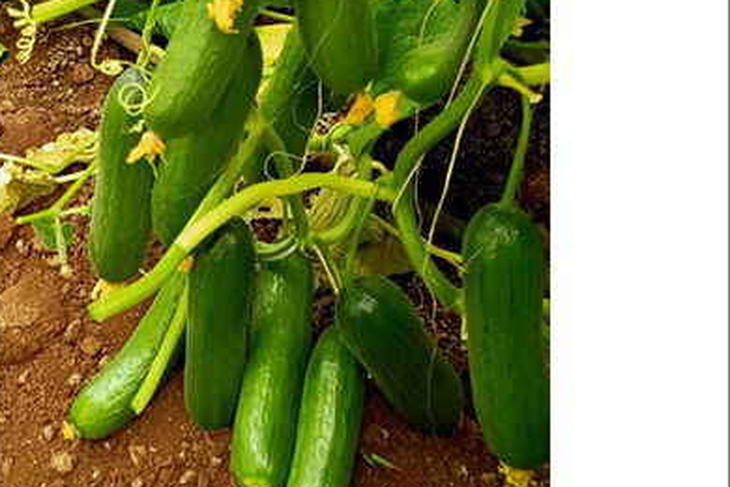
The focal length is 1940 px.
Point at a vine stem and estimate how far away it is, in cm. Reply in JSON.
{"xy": [214, 223], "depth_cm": 99.2}
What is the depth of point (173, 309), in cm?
114.8
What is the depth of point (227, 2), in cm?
86.6
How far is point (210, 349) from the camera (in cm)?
108.7
